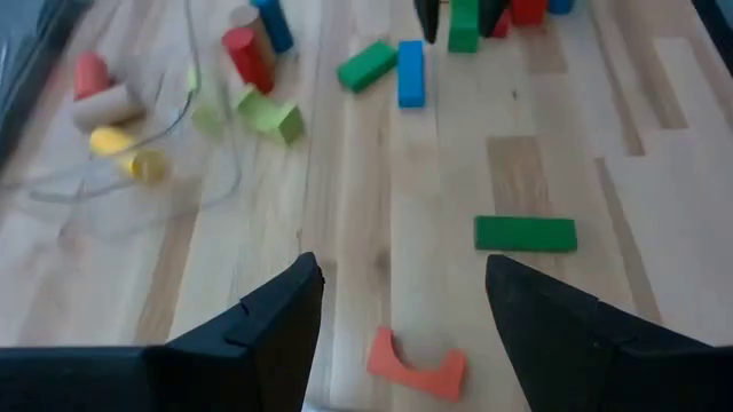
Prompt: A hand reaching in from which edge of the photo is more likely to knock the green bar, left or right?
Response: right

Prompt: If the photo were read like a map with north at the top, which of the orange arch or the green bar would be further south?
Response: the orange arch

